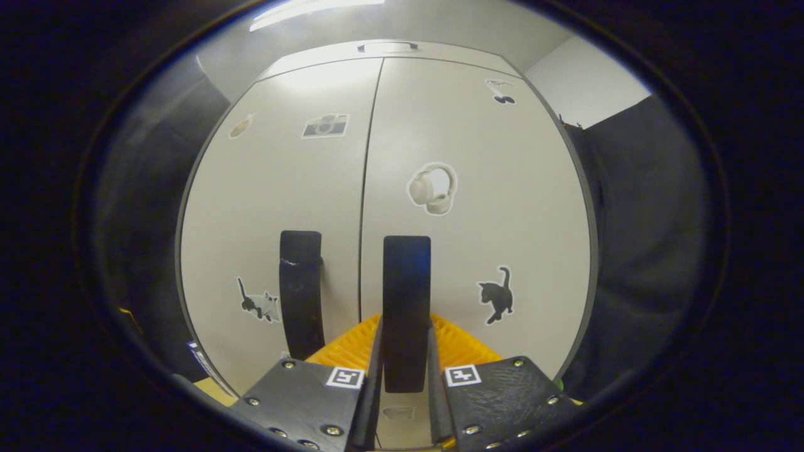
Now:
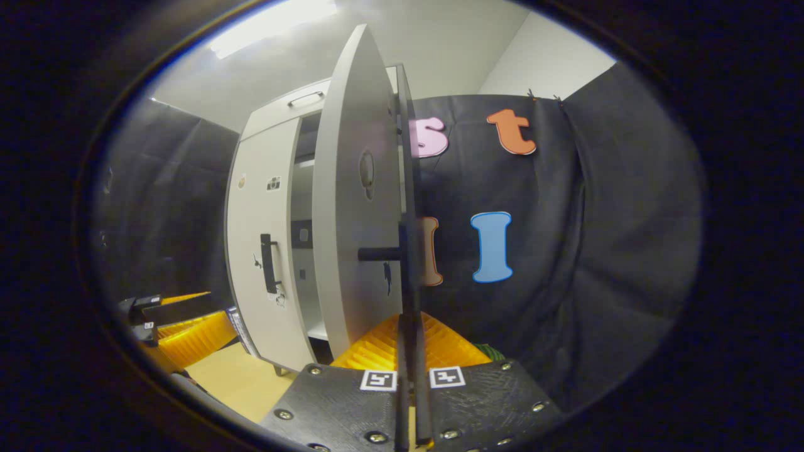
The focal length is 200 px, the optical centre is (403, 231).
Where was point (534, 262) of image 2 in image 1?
hidden
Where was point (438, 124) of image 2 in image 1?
hidden
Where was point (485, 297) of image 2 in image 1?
hidden
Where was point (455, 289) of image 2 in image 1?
hidden
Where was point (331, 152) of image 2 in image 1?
moved
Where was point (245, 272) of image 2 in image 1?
[222, 307]
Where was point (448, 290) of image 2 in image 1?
hidden
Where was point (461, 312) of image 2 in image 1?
hidden
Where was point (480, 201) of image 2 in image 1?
hidden
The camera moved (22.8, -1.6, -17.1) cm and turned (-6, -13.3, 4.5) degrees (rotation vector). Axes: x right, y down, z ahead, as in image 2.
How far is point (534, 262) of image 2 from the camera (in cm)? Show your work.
In image 1: hidden, so can't triangulate
Depth ≈ 55.6 cm
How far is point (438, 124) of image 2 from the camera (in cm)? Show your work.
In image 1: hidden, so can't triangulate
Depth ≈ 63.2 cm
